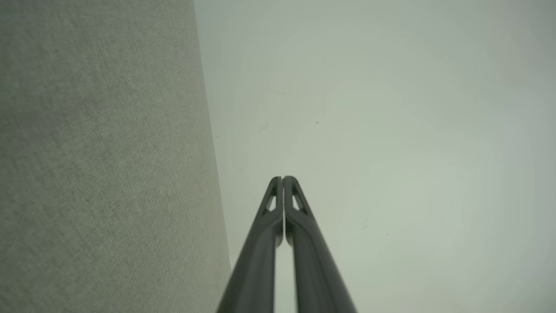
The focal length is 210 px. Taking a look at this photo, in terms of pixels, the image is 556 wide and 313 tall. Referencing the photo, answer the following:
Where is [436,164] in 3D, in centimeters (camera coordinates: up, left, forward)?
(-4.3, -41.6, 54.3)

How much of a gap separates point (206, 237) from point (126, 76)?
0.261 m

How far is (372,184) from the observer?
605mm

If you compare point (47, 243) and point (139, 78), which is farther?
point (139, 78)

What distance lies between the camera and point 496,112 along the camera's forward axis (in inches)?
18.48

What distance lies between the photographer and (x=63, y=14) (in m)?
0.109

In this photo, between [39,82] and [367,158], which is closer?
[39,82]

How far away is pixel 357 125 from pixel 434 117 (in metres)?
0.176

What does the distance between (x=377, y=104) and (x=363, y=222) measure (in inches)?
14.50

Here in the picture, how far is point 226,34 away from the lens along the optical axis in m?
0.530

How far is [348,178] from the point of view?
2.018 ft

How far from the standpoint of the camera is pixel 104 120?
0.139 meters

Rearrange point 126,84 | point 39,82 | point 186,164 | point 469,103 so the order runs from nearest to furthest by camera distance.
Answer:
1. point 39,82
2. point 126,84
3. point 186,164
4. point 469,103

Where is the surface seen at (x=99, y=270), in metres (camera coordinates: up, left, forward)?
(-0.083, 0.119, 0.137)

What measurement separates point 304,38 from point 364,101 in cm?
21.0

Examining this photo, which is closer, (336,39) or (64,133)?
(64,133)

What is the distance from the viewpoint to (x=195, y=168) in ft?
0.937

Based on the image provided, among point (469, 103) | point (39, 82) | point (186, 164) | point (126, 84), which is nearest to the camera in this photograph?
point (39, 82)

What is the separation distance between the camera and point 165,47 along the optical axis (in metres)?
0.207

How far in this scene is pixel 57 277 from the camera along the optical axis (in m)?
0.111

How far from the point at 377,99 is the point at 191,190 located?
460 mm

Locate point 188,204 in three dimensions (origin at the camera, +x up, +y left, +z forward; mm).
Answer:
(-71, 109, 263)

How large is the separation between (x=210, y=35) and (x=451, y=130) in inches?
25.31
